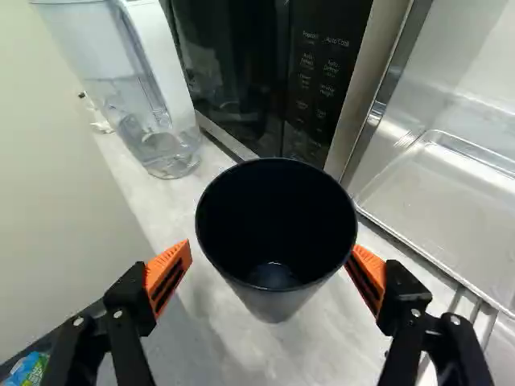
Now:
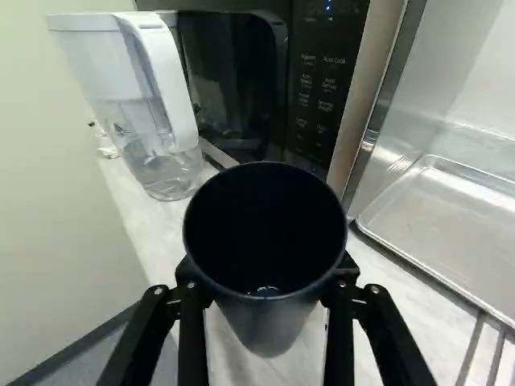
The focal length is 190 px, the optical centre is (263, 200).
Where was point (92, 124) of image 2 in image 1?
[82, 95]
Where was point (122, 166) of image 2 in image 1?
[118, 142]
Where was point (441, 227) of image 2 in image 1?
[434, 206]
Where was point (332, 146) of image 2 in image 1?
[332, 132]
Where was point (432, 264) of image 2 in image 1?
[420, 242]
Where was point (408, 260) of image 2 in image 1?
[398, 238]
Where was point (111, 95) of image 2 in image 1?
[101, 73]
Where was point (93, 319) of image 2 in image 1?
[108, 284]
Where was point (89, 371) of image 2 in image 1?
hidden
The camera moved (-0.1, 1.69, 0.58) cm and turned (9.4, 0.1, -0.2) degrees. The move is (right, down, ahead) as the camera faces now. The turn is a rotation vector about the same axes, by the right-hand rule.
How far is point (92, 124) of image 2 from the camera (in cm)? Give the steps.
Same point in image 1: (82, 95)
Lens distortion: too large to triangulate
Depth ≈ 49.7 cm
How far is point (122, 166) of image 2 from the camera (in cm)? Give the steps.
Same point in image 1: (118, 142)
Lens distortion: small
Corrected for the turn = (118, 142) rotated by (-9.4, -0.1, 0.2) degrees = (123, 174)
Parallax in y = 174 - 166 = 8 px, too small to triangulate
Depth ≈ 43.5 cm
